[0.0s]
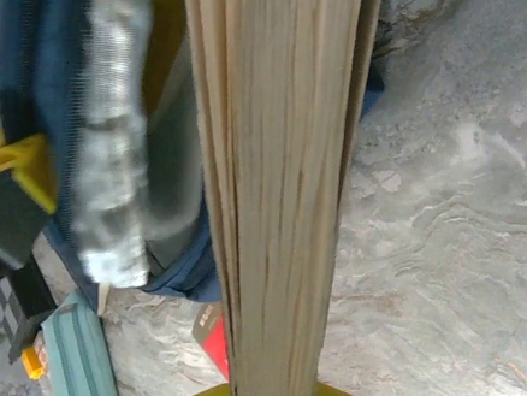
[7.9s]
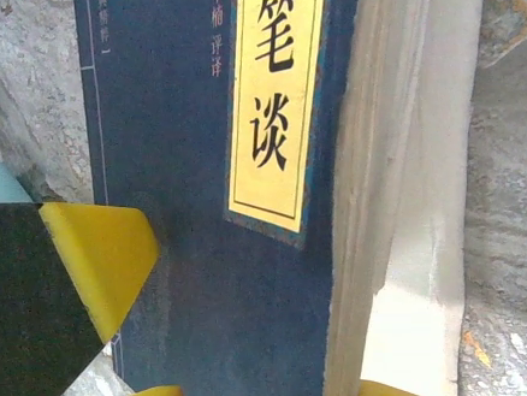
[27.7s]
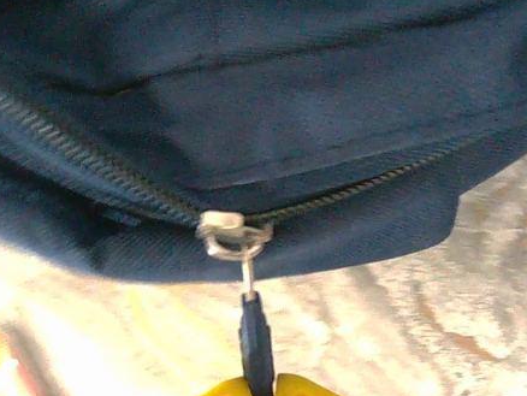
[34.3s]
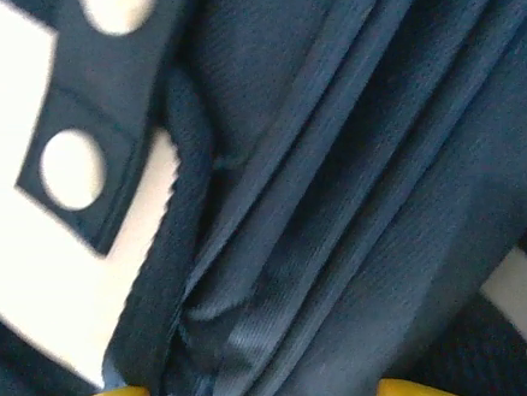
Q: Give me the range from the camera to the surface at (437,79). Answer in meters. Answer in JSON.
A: {"estimate_m": 0.070}
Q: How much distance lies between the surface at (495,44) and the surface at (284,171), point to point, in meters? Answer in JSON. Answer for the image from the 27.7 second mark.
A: {"estimate_m": 0.075}
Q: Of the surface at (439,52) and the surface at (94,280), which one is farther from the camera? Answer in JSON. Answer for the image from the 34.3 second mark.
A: {"estimate": "surface at (94,280)"}
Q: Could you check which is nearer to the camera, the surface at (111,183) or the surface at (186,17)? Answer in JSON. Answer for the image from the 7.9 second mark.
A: {"estimate": "surface at (186,17)"}
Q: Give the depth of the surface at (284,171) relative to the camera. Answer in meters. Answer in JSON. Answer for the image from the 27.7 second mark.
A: {"estimate_m": 0.142}
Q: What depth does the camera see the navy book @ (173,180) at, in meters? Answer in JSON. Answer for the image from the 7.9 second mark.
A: {"estimate_m": 0.134}
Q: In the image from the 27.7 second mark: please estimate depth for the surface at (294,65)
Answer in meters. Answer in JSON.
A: {"estimate_m": 0.150}
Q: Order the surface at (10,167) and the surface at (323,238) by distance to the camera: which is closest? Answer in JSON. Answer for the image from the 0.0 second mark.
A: {"estimate": "surface at (323,238)"}
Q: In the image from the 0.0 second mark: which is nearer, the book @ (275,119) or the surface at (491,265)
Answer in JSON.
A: {"estimate": "book @ (275,119)"}
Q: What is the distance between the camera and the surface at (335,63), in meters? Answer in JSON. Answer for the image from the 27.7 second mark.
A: {"estimate_m": 0.149}
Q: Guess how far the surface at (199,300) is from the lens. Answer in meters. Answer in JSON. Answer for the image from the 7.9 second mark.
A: {"estimate_m": 0.131}
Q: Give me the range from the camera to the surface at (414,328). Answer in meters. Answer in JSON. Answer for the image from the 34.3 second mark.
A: {"estimate_m": 0.079}
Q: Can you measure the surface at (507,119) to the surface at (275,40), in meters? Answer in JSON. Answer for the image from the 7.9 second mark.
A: {"estimate_m": 0.051}
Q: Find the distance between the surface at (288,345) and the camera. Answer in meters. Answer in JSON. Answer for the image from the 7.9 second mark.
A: {"estimate_m": 0.104}
